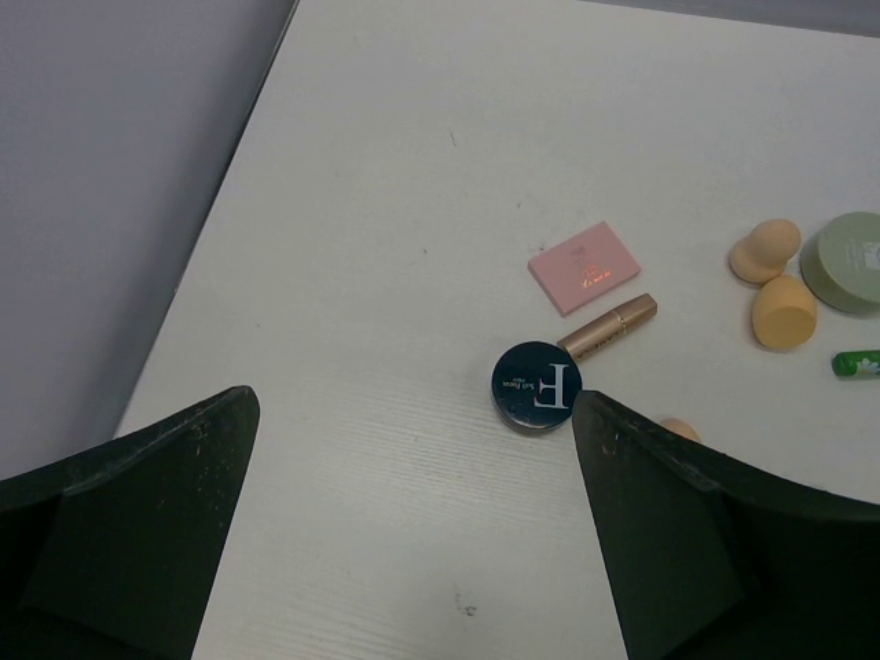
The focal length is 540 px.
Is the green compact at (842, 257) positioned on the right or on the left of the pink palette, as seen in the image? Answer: Right
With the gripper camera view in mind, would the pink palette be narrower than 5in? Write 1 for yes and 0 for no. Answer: 1
